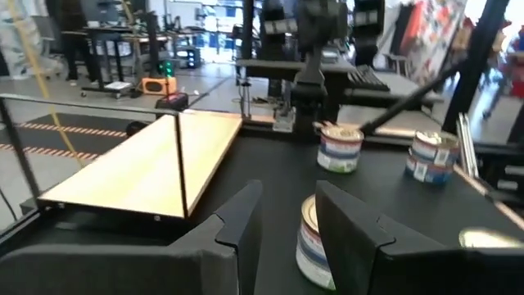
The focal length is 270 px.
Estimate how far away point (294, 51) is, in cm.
103.0
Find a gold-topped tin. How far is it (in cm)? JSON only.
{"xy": [339, 133], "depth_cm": 54.1}
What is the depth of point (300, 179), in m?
0.51
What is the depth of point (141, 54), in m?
4.08
